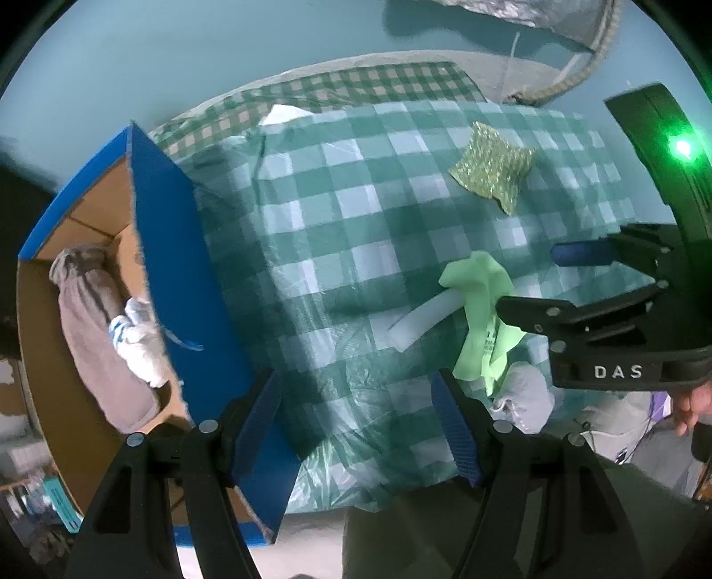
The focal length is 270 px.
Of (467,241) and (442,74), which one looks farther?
(442,74)

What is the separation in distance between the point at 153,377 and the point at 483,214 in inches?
12.63

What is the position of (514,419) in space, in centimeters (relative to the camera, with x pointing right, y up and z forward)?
(12.8, -9.6, 17.7)

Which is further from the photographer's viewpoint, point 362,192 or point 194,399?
point 362,192

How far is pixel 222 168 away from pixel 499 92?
48.77 inches

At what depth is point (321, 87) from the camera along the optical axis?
59.9cm

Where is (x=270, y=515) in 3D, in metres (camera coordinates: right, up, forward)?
(-0.047, -0.119, 0.111)

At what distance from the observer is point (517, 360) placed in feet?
0.722

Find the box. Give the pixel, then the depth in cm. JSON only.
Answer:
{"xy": [177, 249], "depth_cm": 16.2}

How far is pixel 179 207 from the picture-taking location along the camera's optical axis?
18.7 centimetres

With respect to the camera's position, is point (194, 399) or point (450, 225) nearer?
point (194, 399)

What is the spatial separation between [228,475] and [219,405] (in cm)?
8.2

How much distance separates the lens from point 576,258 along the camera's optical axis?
0.148 m

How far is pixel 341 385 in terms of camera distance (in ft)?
0.708

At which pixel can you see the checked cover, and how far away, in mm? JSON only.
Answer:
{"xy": [356, 222], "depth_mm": 233}

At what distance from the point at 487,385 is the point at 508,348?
0.127ft

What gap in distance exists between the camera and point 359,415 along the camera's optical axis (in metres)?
0.213

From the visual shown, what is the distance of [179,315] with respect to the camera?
132mm

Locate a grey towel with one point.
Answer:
(95, 338)

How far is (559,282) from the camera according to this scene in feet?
0.755
